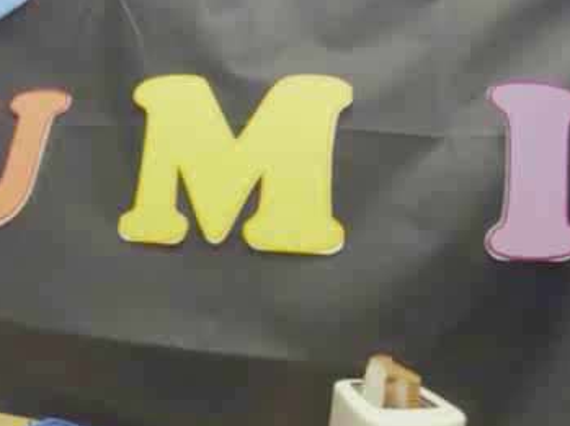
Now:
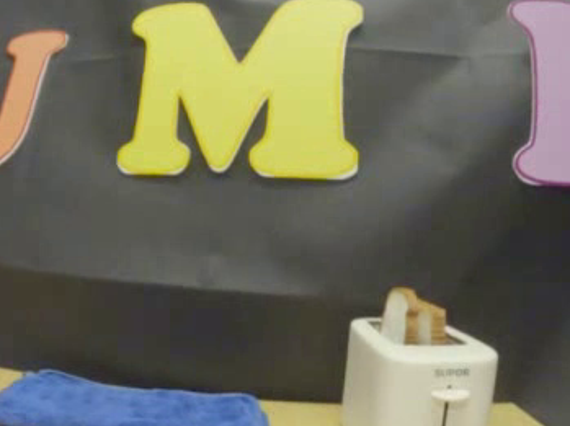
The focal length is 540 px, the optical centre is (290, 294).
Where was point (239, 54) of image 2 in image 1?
[235, 131]
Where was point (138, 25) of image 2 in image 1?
[139, 94]
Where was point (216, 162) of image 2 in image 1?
[212, 234]
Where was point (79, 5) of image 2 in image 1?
[81, 66]
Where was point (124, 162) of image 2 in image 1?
[125, 229]
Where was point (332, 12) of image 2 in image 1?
[323, 92]
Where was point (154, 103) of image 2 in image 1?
[154, 174]
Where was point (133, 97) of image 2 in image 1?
[134, 166]
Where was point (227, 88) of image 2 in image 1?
[224, 165]
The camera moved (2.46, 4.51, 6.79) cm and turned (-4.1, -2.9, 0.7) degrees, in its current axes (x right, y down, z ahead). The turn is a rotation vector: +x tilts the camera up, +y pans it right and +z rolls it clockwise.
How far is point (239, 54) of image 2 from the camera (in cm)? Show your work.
Match in image 1: (235, 131)
Lens distortion: too large to triangulate
Estimated depth ~ 70.7 cm
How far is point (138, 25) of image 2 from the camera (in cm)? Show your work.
Match in image 1: (139, 94)
Lens distortion: too large to triangulate
Estimated depth ~ 73.1 cm
